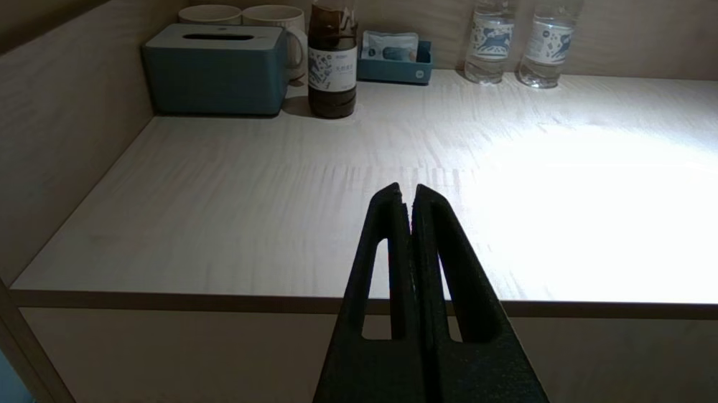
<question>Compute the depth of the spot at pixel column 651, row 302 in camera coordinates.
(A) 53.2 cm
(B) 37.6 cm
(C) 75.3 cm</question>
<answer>(B) 37.6 cm</answer>
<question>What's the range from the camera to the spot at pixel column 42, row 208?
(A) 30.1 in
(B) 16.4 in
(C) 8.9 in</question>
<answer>(B) 16.4 in</answer>
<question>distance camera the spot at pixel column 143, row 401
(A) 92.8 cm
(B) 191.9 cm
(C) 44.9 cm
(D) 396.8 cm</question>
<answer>(C) 44.9 cm</answer>
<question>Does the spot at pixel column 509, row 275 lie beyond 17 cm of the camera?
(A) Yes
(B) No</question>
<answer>(A) Yes</answer>
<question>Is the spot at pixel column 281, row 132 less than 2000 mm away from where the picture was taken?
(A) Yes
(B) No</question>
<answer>(A) Yes</answer>
